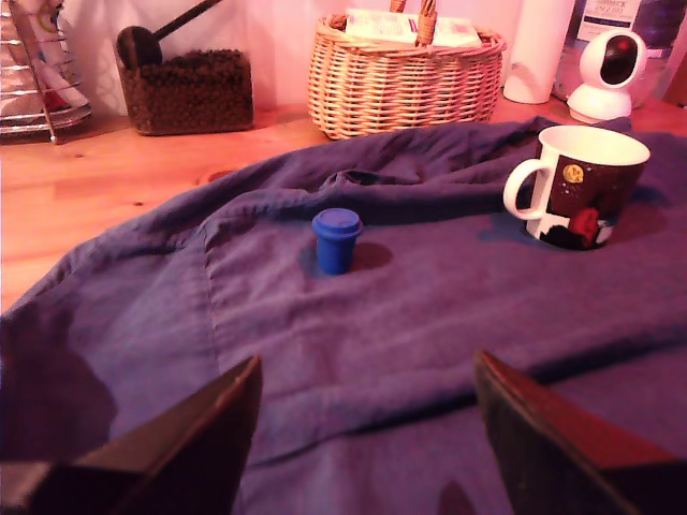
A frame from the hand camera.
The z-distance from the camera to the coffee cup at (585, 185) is 36.8 centimetres.
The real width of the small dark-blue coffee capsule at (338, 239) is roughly 2.9 centimetres.
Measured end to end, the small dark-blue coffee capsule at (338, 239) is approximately 4.7 centimetres.
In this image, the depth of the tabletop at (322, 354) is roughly 28.3 centimetres.
